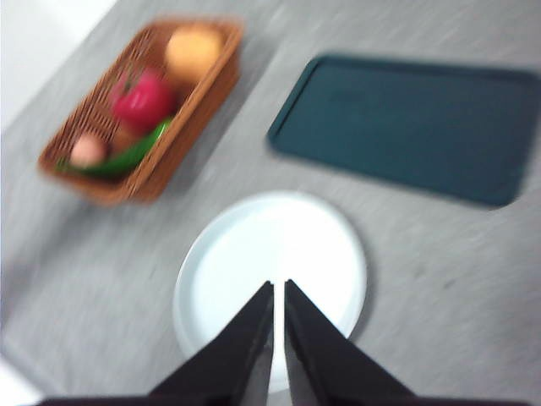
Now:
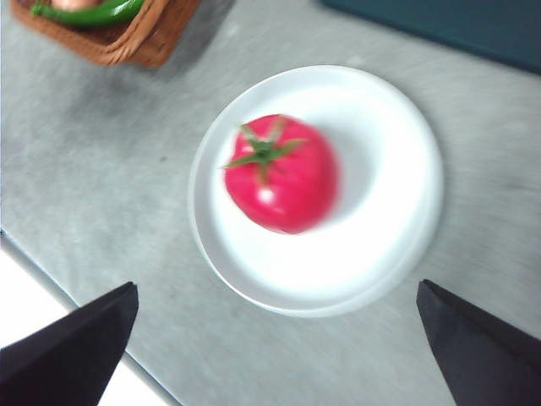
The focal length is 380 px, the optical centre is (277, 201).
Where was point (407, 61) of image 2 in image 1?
[335, 190]
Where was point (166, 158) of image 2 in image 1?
[154, 273]
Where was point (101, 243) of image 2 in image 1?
[96, 349]
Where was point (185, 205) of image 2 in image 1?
[170, 309]
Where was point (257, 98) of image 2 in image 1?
[227, 221]
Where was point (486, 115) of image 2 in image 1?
[391, 225]
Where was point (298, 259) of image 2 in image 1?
hidden
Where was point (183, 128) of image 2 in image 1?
[170, 246]
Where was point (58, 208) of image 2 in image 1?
[60, 321]
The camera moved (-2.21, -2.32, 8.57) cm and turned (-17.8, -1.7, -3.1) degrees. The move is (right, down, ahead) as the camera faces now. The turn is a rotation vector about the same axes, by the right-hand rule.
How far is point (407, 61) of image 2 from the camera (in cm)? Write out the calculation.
Same point in image 1: (335, 190)
Lens distortion: small
With the camera's turn undone = (335, 190) rotated by (17.8, 1.7, 3.1) degrees = (354, 70)
Disparity in x = 354 - 407 = -53 px
Pixels from centre = 354 - 277 = 77 px
Depth = (focal length * move right - pixels from centre * move ahead) / disparity = (380 * (-2.21) - 77 * 8.57) / (-53) = (-839.8 - 659.89) / (-53) = -1499.69 / (-53) = 28.3 cm
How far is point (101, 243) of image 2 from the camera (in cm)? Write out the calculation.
Same point in image 1: (96, 349)
Lens distortion: small
With the camera's turn undone = (96, 349) rotated by (17.8, 1.7, 3.1) degrees = (116, 214)
Disparity in y = 214 - 243 = -29 px
Pixels from centre = 214 - 201 = 13 px
Depth = (focal length * move down - pixels from centre * move ahead) / disparity = (380 * (-2.32) - 13 * 8.57) / (-29) = (-881.6 - 111.41) / (-29) = -993.01 / (-29) = 34.2 cm
